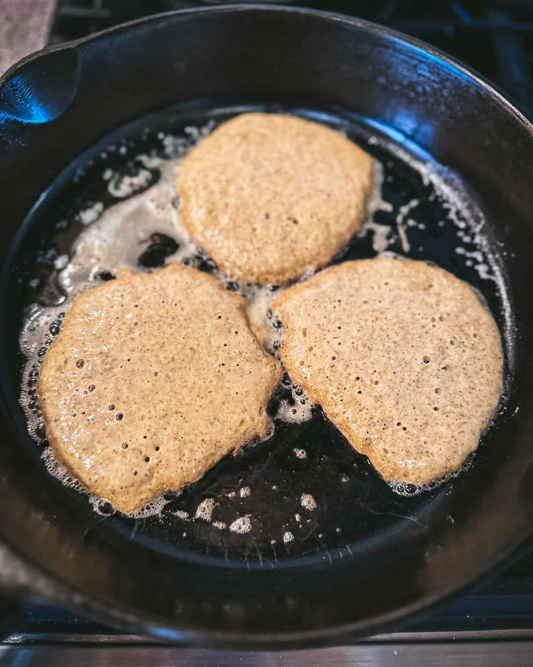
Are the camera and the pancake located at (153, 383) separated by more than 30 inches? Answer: Nope
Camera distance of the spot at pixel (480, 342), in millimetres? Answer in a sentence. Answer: The range from the camera to the spot at pixel (480, 342) is 332 millimetres.
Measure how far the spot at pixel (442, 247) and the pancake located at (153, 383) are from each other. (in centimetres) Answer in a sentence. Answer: From the spot at pixel (442, 247) to the pancake located at (153, 383) it is 16.4 centimetres.
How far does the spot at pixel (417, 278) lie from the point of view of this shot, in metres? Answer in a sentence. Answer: The distance between the lens and the spot at pixel (417, 278) is 0.348 metres.
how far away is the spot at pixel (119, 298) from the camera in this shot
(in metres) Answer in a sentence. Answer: The spot at pixel (119, 298) sits 0.336 metres from the camera.
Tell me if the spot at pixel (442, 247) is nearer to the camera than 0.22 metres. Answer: Nope
